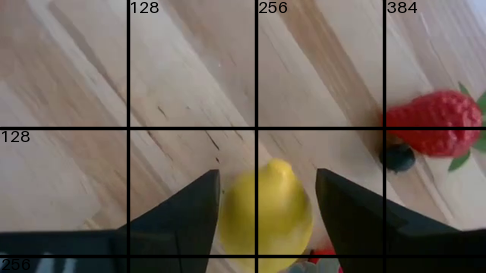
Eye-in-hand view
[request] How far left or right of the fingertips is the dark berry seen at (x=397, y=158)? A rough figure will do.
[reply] Right 7 cm.
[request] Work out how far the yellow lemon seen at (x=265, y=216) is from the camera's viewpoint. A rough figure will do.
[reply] About 10 cm.
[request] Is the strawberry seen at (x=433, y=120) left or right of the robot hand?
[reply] Right.
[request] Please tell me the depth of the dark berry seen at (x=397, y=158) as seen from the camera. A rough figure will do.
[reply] About 12 cm.
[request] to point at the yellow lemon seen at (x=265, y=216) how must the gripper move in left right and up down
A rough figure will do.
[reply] Left 0 cm, then down 1 cm.
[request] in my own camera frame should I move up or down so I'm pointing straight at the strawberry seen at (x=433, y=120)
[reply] Up.
